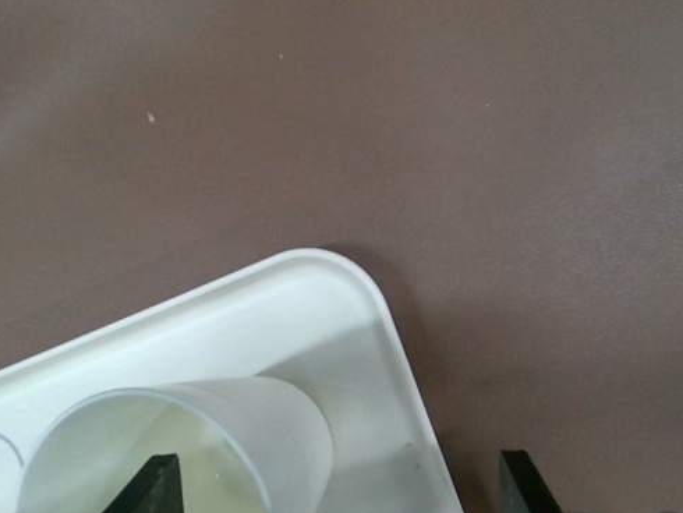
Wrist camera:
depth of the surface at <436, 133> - 0.21 m.
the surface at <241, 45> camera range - 0.23 m.
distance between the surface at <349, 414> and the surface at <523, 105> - 0.14 m.
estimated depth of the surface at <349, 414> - 0.21 m.
